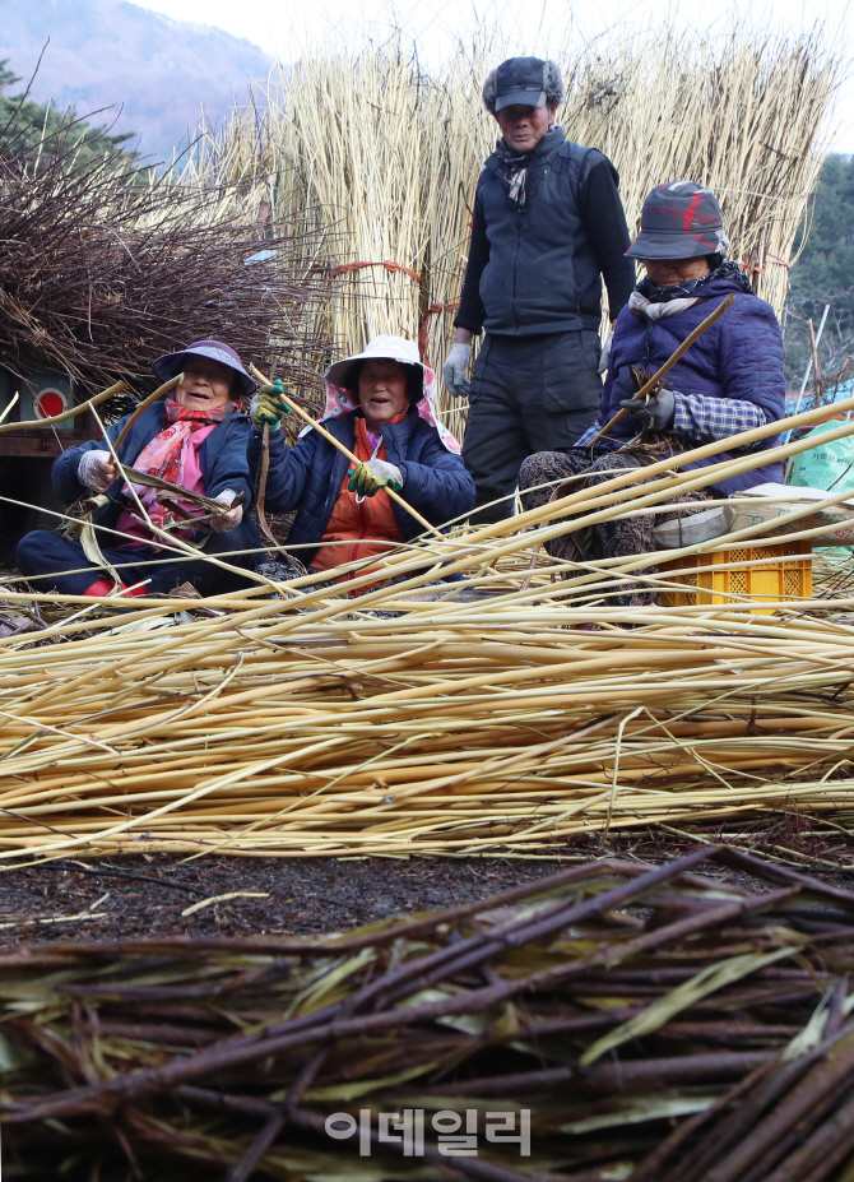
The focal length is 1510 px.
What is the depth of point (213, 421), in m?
3.839
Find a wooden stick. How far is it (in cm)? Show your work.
Position in the image: (346, 452)
Endpoints: (249, 367), (442, 538)
Apparent span = √((442 − 249)² + (538 − 367)²) = 258 px
True span ≈ 48.6 cm
Distance from the camera = focal length × true span / apparent span = 1510 × 48.6 / 258 = 284.4 cm
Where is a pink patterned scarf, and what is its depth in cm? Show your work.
Position in the image: (173, 459)
Endpoints: (131, 543), (230, 401)
Apparent span = √((230 − 131)² + (543 − 401)²) = 173 px
True span ≈ 43.2 cm
Distance from the camera = focal length × true span / apparent span = 1510 × 43.2 / 173 = 377.1 cm
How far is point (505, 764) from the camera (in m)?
2.234
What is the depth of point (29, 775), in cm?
227.1
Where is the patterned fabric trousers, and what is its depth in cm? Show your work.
Position in the image: (604, 531)
Endpoints: (542, 452), (657, 602)
Apparent span = √((657 − 542)² + (602 − 452)²) = 189 px
True span ≈ 42.1 cm
Distance from the camera = focal length × true span / apparent span = 1510 × 42.1 / 189 = 336.4 cm
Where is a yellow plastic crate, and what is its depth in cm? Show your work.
Position in the image: (743, 576)
Endpoints: (662, 592), (811, 568)
Apparent span = √((811 − 662)² + (592 − 568)²) = 151 px
True span ≈ 30.6 cm
Distance from the camera = focal length × true span / apparent span = 1510 × 30.6 / 151 = 306.0 cm
